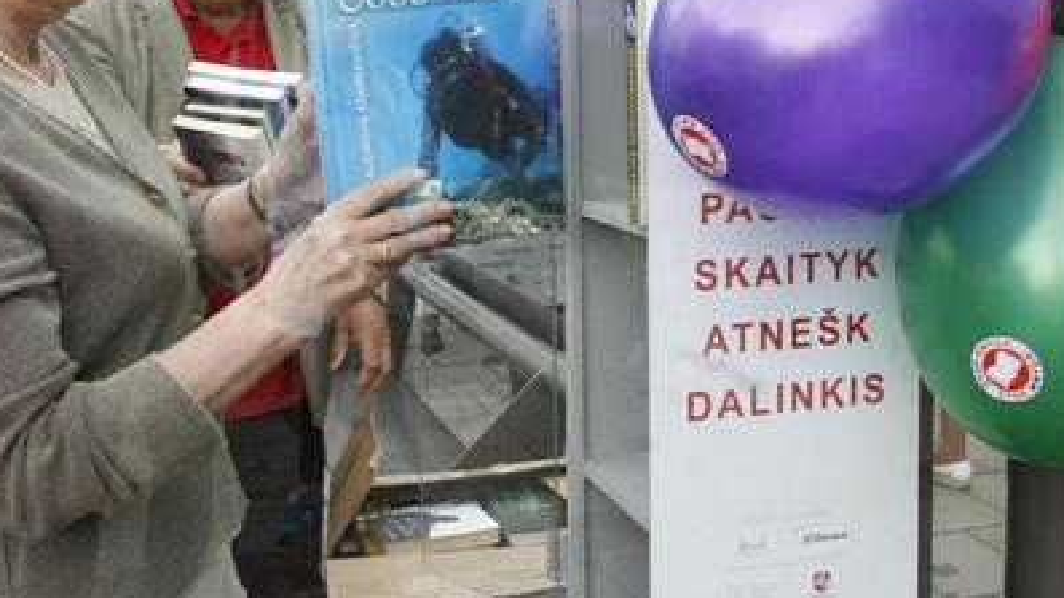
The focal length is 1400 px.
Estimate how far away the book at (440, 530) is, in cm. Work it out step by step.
Opposite edges: (361, 532), (499, 522)
True size ≈ 17.8 cm
Apparent size = √((499 − 361)² + (532 − 522)²) = 138 px
Distance from the camera = focal length × true size / apparent size = 1400 × 17.8 / 138 = 180.6 cm
